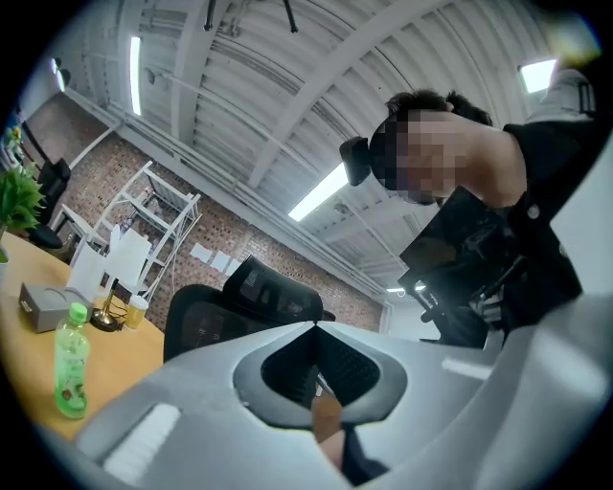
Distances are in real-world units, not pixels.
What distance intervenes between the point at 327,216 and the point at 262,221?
47.10 inches

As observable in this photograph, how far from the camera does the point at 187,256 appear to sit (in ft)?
5.892

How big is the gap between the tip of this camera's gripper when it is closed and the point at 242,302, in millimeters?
308

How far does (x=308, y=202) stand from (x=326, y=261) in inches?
70.60

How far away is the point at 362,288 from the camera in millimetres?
3717

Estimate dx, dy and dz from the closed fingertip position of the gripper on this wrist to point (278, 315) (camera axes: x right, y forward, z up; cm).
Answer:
(-10.4, 30.1, -15.5)

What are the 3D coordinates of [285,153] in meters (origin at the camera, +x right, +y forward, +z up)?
(-0.327, 1.773, 1.291)

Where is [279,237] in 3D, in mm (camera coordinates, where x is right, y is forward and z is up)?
(-582, 2720, 179)

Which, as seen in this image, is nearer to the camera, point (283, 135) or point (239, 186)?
point (283, 135)

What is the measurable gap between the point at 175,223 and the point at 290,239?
1.932m

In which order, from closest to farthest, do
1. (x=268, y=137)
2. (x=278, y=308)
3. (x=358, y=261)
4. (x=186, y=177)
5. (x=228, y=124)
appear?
1. (x=278, y=308)
2. (x=268, y=137)
3. (x=228, y=124)
4. (x=186, y=177)
5. (x=358, y=261)

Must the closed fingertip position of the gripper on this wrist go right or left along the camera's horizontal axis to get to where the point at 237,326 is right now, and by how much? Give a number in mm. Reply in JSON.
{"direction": "left", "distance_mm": 192}

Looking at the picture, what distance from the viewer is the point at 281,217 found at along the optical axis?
8.124 ft

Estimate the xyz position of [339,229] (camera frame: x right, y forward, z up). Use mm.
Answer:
(537, 2554, 324)

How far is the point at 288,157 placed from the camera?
5.953 ft

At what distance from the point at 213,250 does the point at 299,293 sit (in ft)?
7.089

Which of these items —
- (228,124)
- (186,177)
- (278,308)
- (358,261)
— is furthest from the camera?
(358,261)

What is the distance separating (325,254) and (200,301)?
2.715 m

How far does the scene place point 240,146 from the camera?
1.842m

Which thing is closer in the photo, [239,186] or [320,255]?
[239,186]

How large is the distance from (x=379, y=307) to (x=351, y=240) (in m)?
2.838

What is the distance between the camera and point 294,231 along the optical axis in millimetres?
2630

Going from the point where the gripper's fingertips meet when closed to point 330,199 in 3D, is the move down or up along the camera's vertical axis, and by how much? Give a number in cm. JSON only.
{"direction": "up", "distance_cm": 82.2}

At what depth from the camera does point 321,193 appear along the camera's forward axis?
1523mm

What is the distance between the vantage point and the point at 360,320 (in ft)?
11.747

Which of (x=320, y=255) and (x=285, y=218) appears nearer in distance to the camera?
(x=285, y=218)

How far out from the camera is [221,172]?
1913 millimetres
